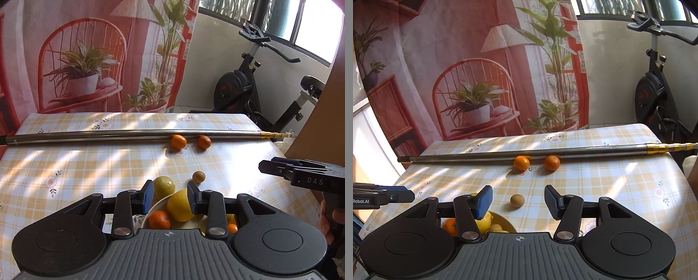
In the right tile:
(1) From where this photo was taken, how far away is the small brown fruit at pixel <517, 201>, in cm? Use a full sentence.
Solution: The camera is separated from the small brown fruit at pixel <517, 201> by 30.4 centimeters.
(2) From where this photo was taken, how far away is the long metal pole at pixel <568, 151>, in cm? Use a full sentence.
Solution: The camera is separated from the long metal pole at pixel <568, 151> by 38.0 centimeters.
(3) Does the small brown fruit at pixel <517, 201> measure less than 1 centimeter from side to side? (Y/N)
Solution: N.
